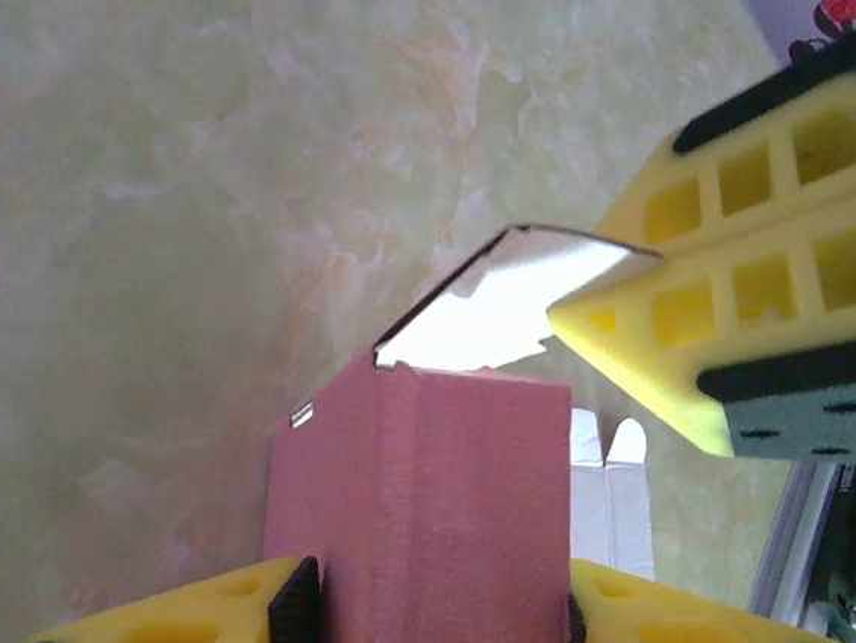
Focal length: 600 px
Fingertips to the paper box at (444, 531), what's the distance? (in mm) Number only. 25
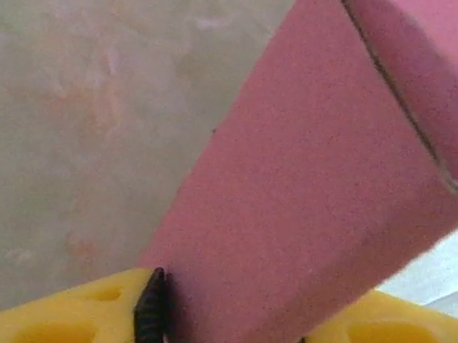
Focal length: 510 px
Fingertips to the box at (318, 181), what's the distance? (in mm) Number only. 40
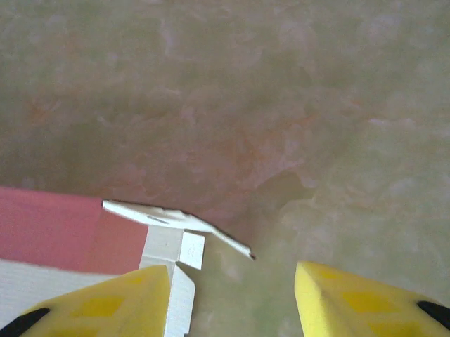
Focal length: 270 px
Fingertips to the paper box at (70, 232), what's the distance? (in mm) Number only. 62
